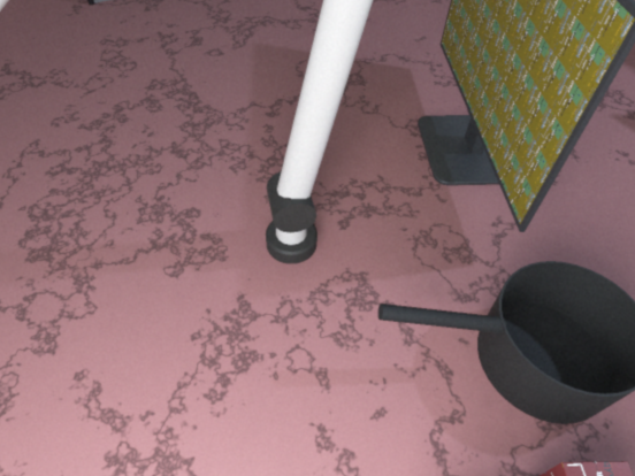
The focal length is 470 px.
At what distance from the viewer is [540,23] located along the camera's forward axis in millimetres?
701

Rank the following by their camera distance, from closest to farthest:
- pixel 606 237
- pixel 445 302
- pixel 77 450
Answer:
1. pixel 77 450
2. pixel 445 302
3. pixel 606 237

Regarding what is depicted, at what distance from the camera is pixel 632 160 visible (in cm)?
102.7

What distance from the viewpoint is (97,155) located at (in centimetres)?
98.8

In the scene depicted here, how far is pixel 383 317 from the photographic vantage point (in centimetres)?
61.7

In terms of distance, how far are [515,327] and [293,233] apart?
385 millimetres

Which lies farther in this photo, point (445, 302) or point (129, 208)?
point (129, 208)

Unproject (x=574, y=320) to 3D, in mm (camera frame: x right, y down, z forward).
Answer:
(412, 131, 775)

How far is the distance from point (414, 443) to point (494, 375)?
0.498 ft

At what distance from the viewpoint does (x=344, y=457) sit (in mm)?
641

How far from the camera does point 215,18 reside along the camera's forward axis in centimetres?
136.5

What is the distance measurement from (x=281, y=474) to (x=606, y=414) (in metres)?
0.464

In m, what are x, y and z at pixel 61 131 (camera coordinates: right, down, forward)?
(-0.572, -0.238, 1.033)

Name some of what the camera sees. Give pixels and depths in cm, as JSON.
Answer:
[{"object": "pot", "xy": [557, 338], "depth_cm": 75.5}, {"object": "monitor", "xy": [527, 67], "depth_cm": 74.2}]

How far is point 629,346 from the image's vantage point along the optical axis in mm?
684

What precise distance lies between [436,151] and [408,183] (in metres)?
0.112

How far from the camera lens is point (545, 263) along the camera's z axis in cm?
70.9
